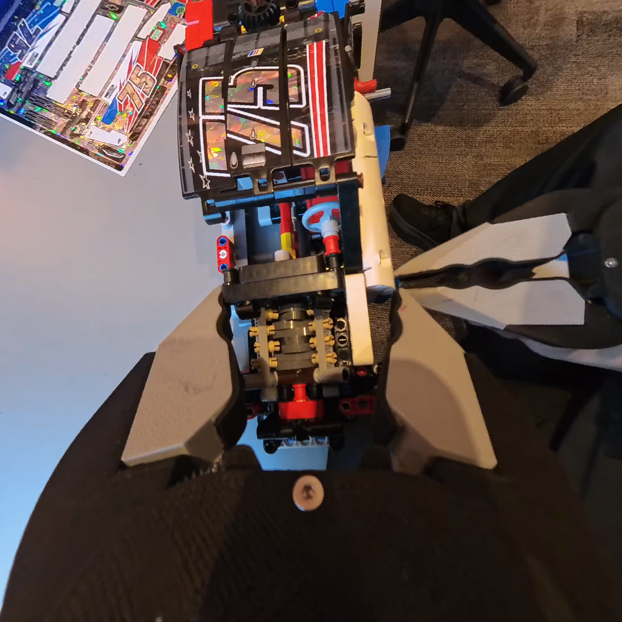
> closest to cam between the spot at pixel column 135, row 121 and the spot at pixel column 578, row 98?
the spot at pixel column 135, row 121
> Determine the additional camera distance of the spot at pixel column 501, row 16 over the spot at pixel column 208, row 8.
about 75.7cm
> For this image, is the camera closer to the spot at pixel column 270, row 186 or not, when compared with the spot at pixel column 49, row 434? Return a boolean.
true
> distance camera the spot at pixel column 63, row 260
about 19.2cm
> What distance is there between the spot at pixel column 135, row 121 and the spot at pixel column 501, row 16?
about 136.5cm
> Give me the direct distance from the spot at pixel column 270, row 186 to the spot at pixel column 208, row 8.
about 12.7cm
